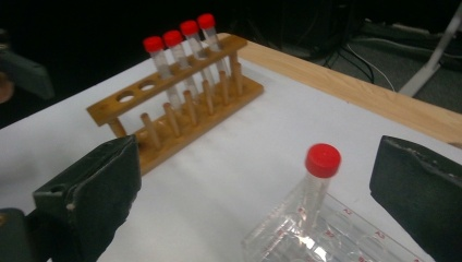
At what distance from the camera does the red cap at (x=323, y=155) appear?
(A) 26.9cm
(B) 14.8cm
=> (B) 14.8cm
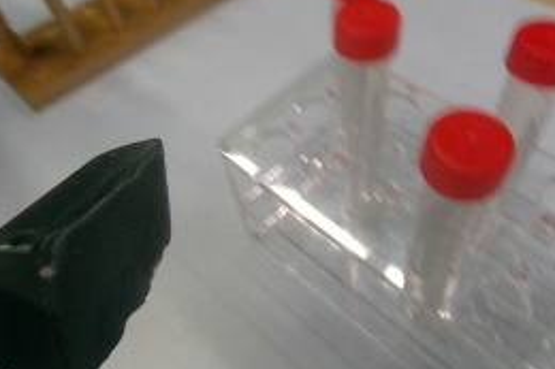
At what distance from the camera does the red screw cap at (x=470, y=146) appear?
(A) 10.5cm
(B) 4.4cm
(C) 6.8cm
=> (A) 10.5cm
